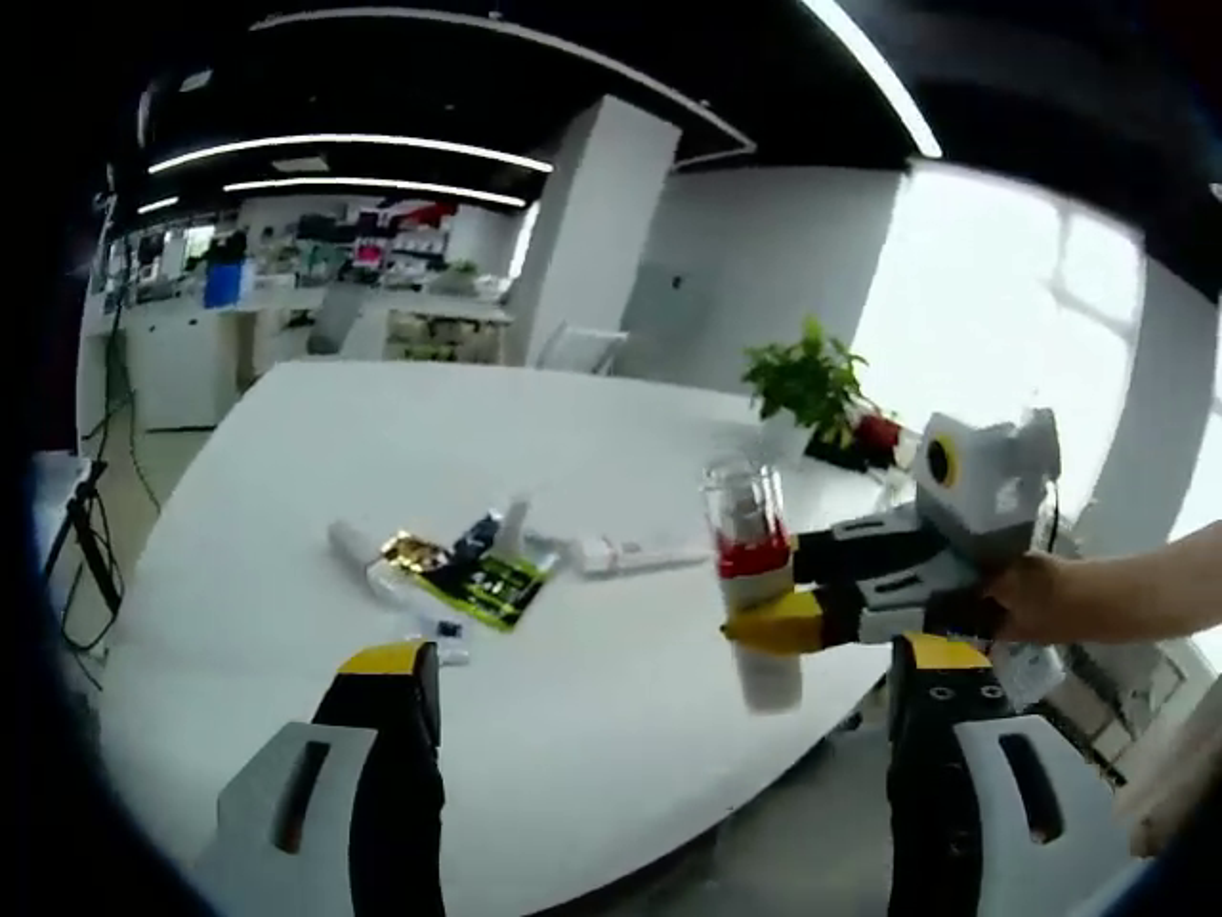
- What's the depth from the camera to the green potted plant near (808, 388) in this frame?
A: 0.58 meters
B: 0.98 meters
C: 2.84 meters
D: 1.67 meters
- B: 0.98 meters
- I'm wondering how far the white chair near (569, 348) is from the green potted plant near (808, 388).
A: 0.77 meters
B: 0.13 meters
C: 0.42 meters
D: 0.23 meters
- A: 0.77 meters
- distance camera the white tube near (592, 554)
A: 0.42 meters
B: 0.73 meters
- A: 0.42 meters
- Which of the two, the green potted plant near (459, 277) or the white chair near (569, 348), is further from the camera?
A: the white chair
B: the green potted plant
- B: the green potted plant
